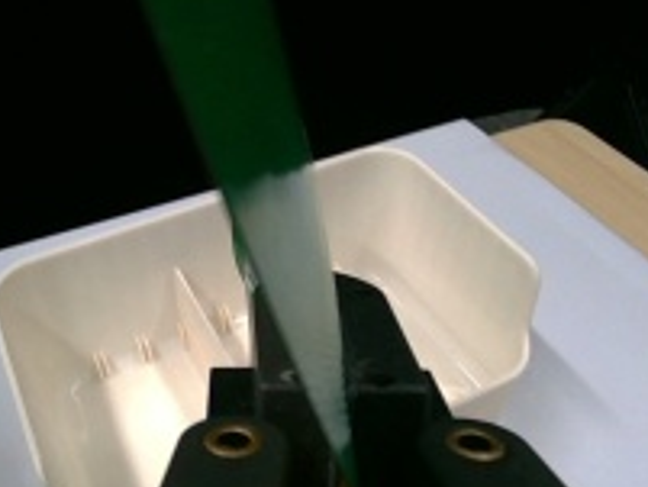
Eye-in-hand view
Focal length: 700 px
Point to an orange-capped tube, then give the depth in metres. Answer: This image doesn't seem to have an orange-capped tube in it.
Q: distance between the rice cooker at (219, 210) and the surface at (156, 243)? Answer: No rice cooker in view, so I can't say.
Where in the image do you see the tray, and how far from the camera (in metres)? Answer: (43, 356), 0.341 m
